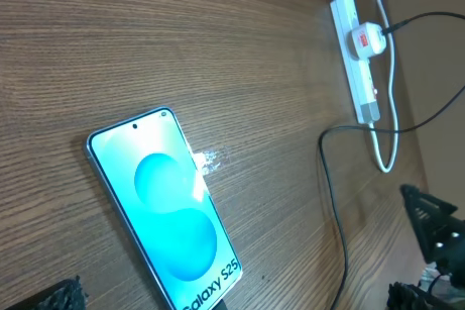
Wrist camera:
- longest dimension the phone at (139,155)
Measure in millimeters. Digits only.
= 143
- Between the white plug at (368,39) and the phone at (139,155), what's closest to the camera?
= phone
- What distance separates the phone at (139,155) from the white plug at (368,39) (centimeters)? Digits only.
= 42.6
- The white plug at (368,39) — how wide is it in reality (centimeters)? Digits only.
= 4.5
